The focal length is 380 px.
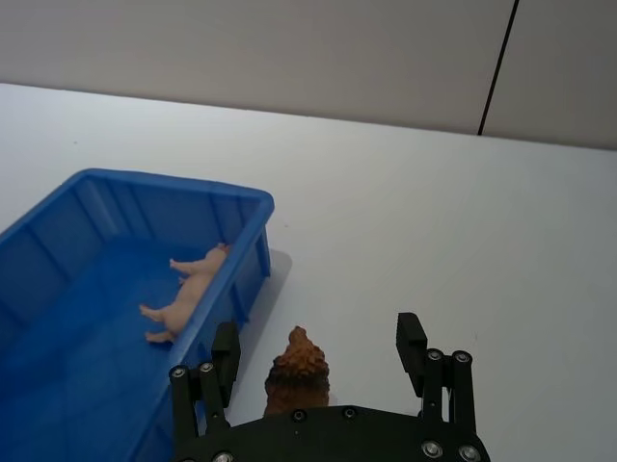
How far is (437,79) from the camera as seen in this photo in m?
0.438

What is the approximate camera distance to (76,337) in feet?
0.923

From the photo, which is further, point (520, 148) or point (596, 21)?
point (520, 148)

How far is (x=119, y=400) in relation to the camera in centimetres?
24.5

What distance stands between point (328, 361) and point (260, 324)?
5.9cm

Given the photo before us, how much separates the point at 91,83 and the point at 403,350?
0.662 metres

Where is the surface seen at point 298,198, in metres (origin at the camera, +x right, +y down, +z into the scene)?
(-0.008, -0.034, 0.395)

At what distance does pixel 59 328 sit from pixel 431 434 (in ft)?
0.946

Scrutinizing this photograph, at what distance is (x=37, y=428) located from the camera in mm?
235

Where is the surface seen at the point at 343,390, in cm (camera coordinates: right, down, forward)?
(2.4, 10.4, 24.8)

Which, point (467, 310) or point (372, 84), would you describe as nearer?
point (467, 310)

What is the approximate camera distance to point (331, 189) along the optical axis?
1.319 ft

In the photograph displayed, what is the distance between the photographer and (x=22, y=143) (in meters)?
0.513

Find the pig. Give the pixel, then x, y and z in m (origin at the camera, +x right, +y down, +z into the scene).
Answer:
(193,288), at (-0.082, 0.041, 0.276)

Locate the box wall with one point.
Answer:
[254,253]

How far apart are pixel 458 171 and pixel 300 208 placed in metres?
0.176

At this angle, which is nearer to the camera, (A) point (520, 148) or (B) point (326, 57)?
(A) point (520, 148)

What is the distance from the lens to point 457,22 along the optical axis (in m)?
0.393

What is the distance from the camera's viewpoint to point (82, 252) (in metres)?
0.325

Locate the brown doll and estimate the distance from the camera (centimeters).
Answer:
(296, 375), 18.5 centimeters
